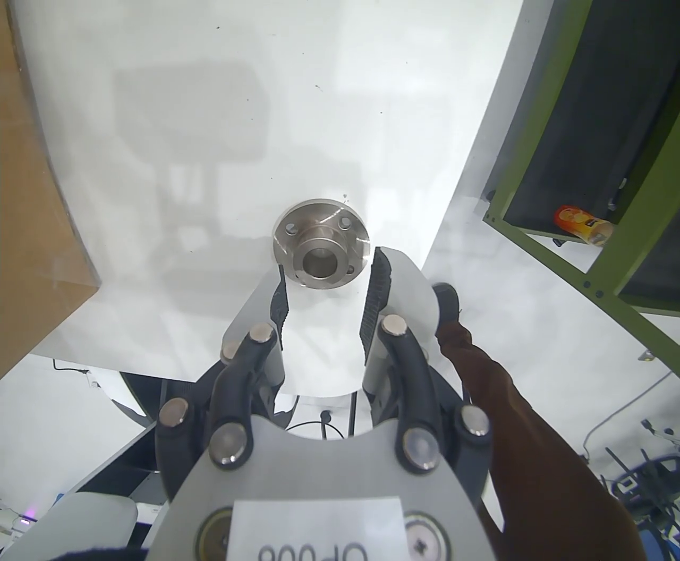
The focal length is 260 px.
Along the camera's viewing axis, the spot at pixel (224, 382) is 7.0 cm out.
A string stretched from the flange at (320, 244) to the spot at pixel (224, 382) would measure 7.9 cm.
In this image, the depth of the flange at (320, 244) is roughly 13.0 cm.
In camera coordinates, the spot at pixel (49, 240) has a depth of 13.6 cm.
